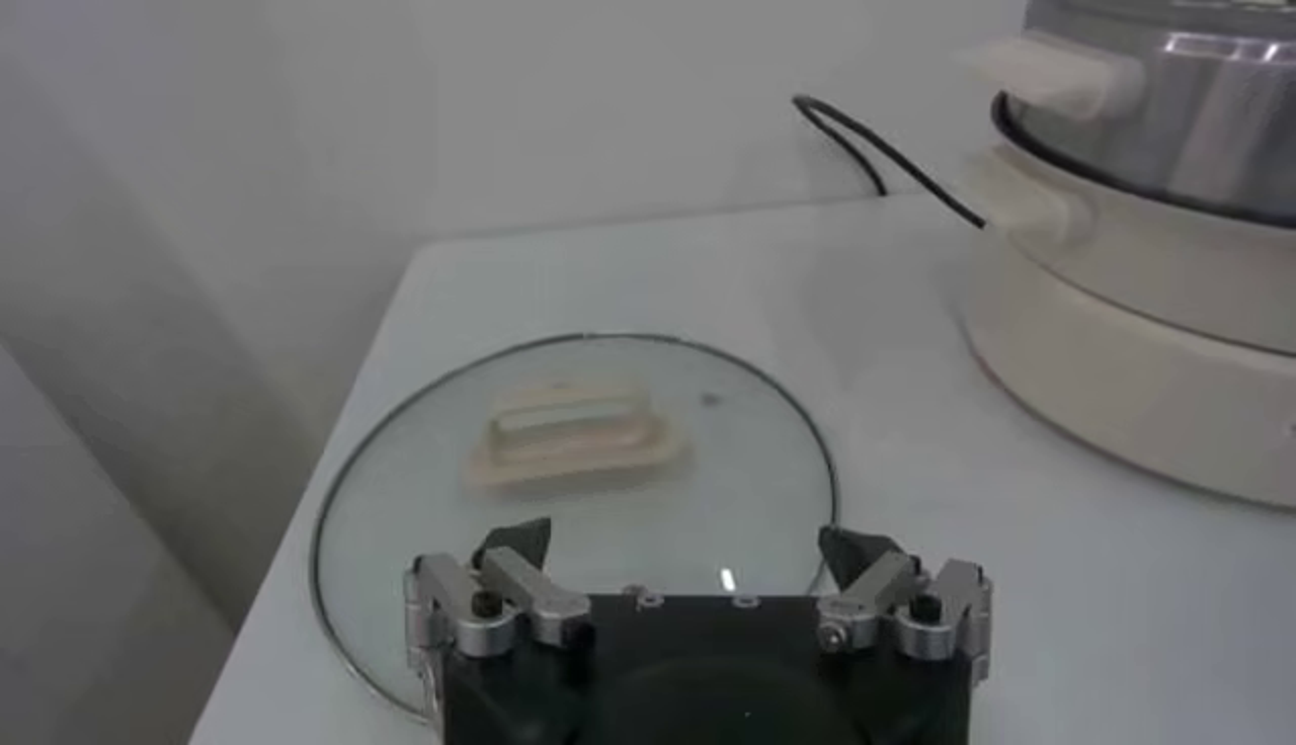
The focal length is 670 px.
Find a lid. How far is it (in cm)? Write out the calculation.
Position in the image: (628, 436)
Edges: (312, 579), (811, 422)
Size in pixels = √((811 - 312)² + (579 - 422)²) = 523 px
Physical size ≈ 28.0 cm
Depth = focal length × physical size / size in pixels = 670 × 28.0 / 523 = 35.9 cm
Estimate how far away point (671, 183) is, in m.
0.620
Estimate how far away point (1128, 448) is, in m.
0.347
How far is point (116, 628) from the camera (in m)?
0.572
